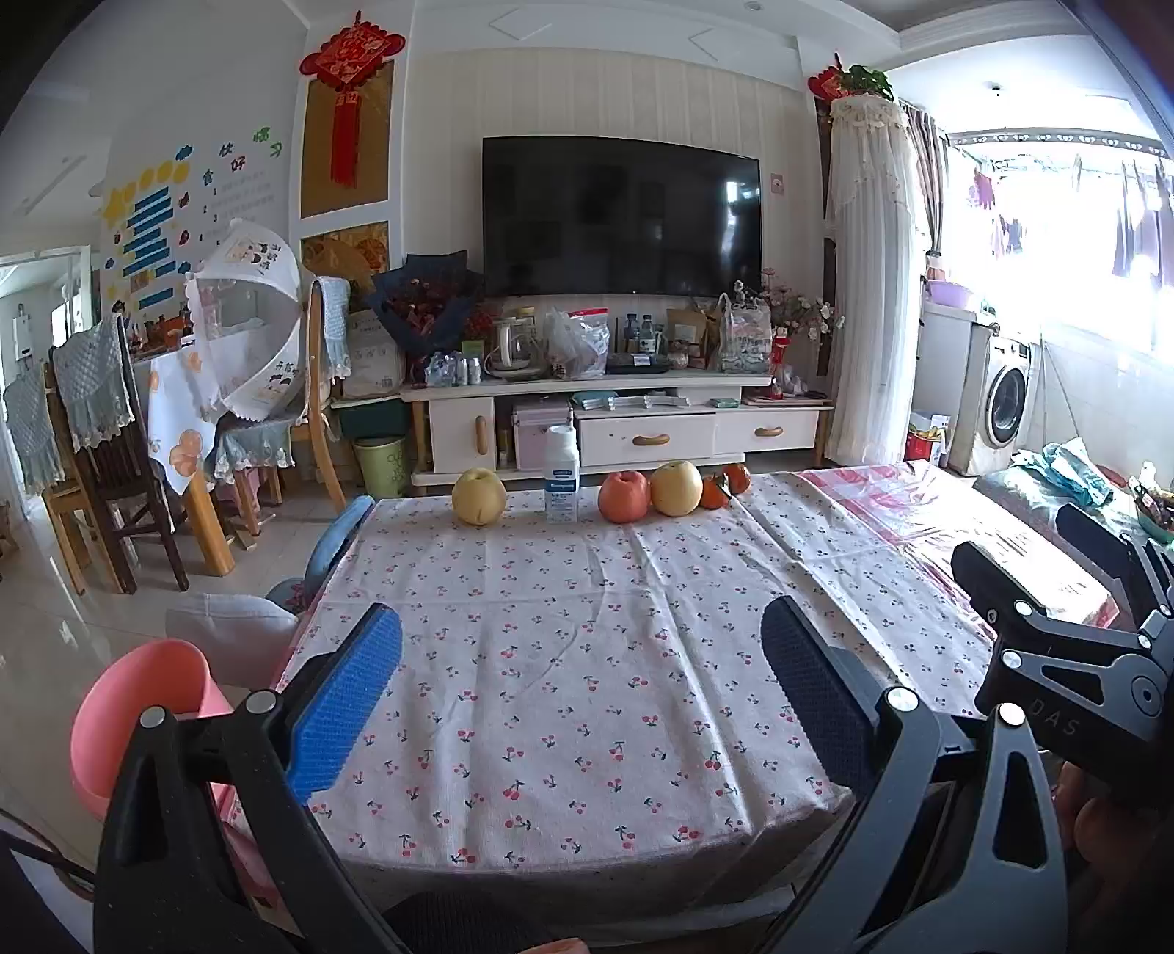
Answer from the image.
- real distance the red apple located at (624, 496) to the yellow pear located at (479, 496): 20 centimetres
- the yellow pear width: 8 centimetres
- distance camera to the white bottle: 62 centimetres
- d(the cherry-print tablecloth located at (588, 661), the white bottle located at (562, 474)): 28 centimetres
